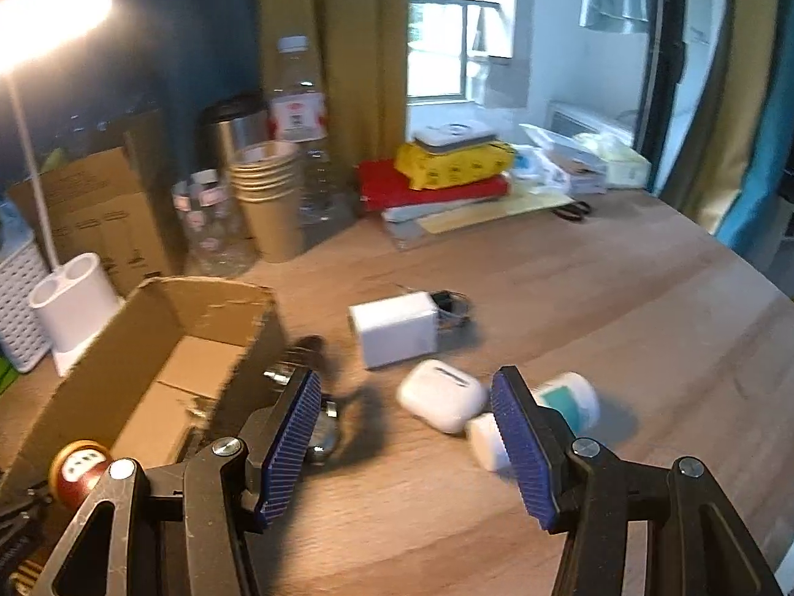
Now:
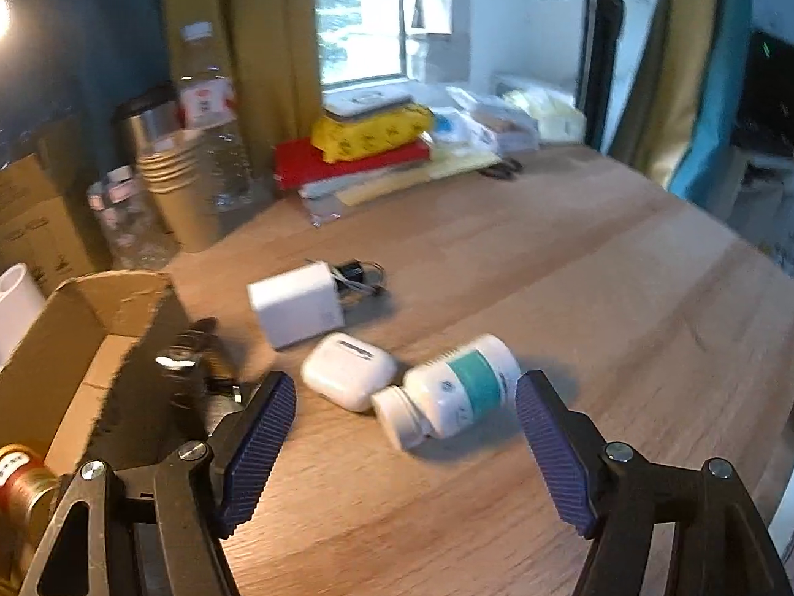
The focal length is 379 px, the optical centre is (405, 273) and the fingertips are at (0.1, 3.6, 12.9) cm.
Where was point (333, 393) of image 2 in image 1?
[428, 415]
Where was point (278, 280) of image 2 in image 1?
[380, 304]
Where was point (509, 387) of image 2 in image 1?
[589, 419]
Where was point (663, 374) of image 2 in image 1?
[709, 417]
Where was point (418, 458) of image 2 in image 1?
[503, 478]
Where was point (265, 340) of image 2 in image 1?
[358, 360]
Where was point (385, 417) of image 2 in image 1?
[483, 440]
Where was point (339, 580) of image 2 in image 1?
[422, 586]
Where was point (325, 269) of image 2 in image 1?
[425, 299]
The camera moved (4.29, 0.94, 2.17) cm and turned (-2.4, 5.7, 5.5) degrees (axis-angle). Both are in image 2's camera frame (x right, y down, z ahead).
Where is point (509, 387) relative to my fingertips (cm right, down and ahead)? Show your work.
In image 1: (589, 419)
Lens distortion: too large to triangulate
Depth ≈ 19.2 cm
Right of the camera ≈ 5.6 cm
Down from the camera ≈ 6.1 cm
Offset = (right, down, depth) - fingertips = (5.6, 6.1, 19.2) - (0.1, 3.6, 12.9) = (5.5, 2.5, 6.3) cm
Between the fingers? no
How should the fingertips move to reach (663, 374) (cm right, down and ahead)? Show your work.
In image 1: (709, 417)
Lens distortion: too large to triangulate
Depth ≈ 21.7 cm
Right of the camera ≈ 18.3 cm
Down from the camera ≈ 7.2 cm
Offset = (right, down, depth) - fingertips = (18.3, 7.2, 21.7) - (0.1, 3.6, 12.9) = (18.2, 3.6, 8.8) cm
Between the fingers? no
